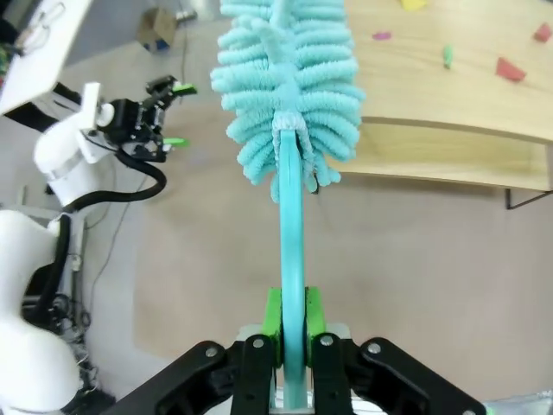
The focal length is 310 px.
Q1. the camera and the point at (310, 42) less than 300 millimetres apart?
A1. Yes

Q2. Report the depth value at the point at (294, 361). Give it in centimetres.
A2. 11.2

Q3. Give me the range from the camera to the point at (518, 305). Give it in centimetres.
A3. 42.2

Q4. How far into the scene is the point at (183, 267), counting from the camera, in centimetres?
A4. 69.5

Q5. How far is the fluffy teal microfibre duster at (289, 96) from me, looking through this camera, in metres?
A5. 0.123

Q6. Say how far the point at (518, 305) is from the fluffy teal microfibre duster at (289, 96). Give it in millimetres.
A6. 572

